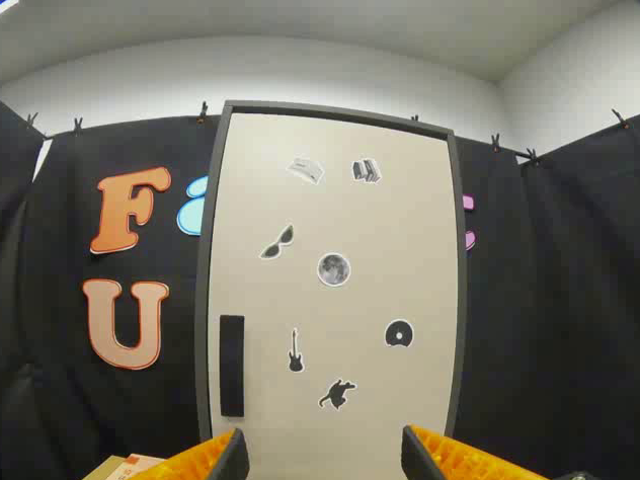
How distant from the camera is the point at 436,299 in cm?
43.1

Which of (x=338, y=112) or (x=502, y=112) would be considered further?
(x=502, y=112)

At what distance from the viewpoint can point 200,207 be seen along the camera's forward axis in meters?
0.967

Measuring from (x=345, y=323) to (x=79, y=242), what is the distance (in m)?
0.959

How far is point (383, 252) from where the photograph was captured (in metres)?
0.435

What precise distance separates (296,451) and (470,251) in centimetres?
97.8

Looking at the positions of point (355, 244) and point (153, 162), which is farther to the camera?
point (153, 162)

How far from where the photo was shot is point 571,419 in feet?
2.429

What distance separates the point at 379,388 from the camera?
1.268ft

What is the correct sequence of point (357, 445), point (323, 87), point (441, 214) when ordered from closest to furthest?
point (357, 445) < point (441, 214) < point (323, 87)

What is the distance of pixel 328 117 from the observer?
1.586ft

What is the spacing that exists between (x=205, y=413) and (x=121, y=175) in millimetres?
968

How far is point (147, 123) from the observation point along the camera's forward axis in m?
1.053

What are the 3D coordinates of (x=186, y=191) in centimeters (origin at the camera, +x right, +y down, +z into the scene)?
(-41.2, -18.6, 97.9)

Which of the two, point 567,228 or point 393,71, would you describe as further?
point 393,71

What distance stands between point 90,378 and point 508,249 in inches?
60.85

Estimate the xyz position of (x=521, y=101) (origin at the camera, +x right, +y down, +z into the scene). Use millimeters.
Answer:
(1287, -1116, 1716)

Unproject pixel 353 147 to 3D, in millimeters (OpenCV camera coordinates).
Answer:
(49, -158, 472)

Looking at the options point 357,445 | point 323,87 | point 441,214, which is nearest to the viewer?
point 357,445

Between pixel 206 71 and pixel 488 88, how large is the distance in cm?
179.3

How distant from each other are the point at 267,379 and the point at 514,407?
1.109 meters

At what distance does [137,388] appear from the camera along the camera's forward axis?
0.786 meters

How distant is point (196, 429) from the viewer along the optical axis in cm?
76.7
